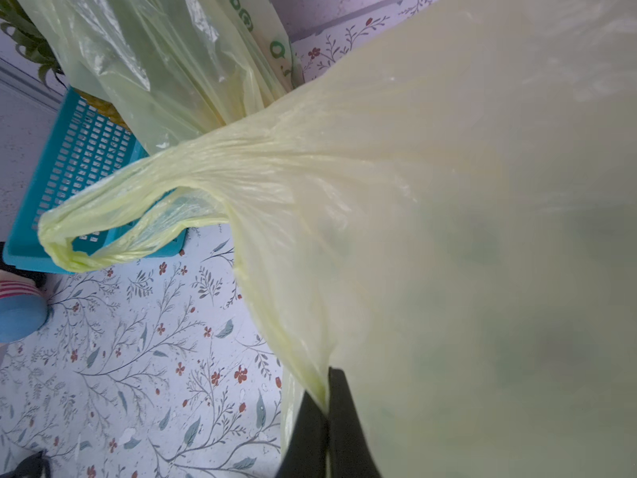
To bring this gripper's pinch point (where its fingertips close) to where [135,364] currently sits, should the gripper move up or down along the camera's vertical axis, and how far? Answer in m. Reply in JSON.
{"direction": "down", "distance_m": 0.107}

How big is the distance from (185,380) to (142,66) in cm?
30.3

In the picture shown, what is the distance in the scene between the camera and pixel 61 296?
1.630 ft

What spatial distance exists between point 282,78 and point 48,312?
1.897ft

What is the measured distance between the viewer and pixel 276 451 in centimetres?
25.6

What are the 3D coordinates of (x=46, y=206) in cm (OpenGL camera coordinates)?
(-40.6, 4.5, -41.4)

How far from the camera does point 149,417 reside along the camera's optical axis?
33.5cm

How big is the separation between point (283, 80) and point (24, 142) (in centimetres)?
69.7

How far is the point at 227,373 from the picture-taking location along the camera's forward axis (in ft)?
0.988

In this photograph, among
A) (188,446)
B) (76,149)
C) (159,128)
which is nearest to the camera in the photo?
(159,128)

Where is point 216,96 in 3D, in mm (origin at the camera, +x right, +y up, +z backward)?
(-77, 101, -205)

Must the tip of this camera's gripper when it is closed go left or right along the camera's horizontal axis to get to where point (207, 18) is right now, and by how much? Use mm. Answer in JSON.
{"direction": "left", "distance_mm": 75}

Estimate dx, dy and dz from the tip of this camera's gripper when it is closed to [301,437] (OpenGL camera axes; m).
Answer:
(-0.008, 0.004, 0.030)

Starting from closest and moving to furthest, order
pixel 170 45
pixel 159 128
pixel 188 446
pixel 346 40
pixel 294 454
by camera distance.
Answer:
1. pixel 294 454
2. pixel 170 45
3. pixel 159 128
4. pixel 188 446
5. pixel 346 40

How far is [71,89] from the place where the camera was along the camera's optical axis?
443mm

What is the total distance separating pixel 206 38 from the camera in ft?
0.578

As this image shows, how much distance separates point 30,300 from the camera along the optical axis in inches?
18.60

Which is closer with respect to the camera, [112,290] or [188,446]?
[188,446]

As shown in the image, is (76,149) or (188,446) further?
(76,149)

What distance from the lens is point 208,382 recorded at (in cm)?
31.0

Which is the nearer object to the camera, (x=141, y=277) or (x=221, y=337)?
(x=221, y=337)

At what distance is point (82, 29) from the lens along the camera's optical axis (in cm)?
17.3

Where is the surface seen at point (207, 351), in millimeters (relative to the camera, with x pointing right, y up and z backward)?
(-130, -122, -321)

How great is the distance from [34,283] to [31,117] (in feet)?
1.176

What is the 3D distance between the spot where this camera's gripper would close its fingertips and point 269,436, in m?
0.217

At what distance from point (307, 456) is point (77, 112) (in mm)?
599

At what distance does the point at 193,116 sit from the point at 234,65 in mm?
52
